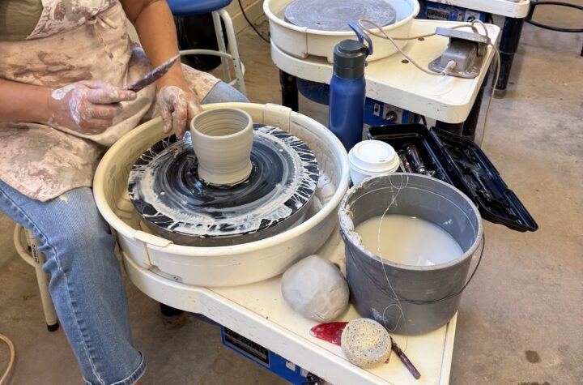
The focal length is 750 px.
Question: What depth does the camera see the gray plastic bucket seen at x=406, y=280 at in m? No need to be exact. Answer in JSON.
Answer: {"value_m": 1.1}

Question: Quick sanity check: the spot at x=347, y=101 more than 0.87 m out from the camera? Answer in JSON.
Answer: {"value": true}

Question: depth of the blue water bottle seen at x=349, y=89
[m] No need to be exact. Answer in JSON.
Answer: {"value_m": 1.5}

